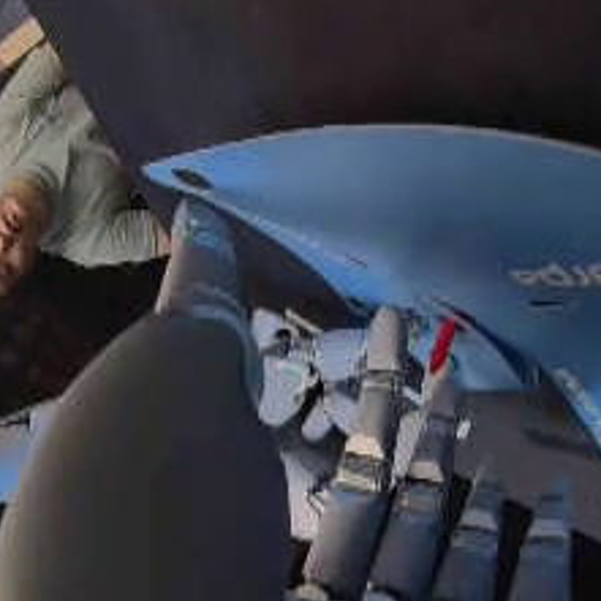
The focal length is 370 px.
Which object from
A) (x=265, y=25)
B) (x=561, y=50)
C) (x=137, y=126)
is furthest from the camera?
(x=137, y=126)

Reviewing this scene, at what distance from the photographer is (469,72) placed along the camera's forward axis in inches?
3.22

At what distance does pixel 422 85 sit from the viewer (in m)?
0.10

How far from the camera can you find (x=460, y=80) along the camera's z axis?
0.280 feet

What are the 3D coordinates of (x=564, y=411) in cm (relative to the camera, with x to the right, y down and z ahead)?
(14.4, 4.2, 16.8)

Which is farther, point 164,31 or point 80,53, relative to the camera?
point 80,53

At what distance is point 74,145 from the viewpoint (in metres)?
0.78

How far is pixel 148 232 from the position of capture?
910 millimetres

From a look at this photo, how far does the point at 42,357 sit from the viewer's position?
128.0 centimetres

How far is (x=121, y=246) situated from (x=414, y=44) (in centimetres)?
93.9

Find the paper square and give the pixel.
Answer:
[499, 262]

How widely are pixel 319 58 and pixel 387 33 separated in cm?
2.7

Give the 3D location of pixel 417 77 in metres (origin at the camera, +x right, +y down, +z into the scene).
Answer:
(0.032, -0.049, 0.094)

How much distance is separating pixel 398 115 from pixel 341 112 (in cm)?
2.3

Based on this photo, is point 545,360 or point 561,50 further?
point 545,360

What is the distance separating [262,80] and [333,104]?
1.22 inches

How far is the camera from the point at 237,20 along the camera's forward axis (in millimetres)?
116

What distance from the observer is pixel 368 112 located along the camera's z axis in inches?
4.56
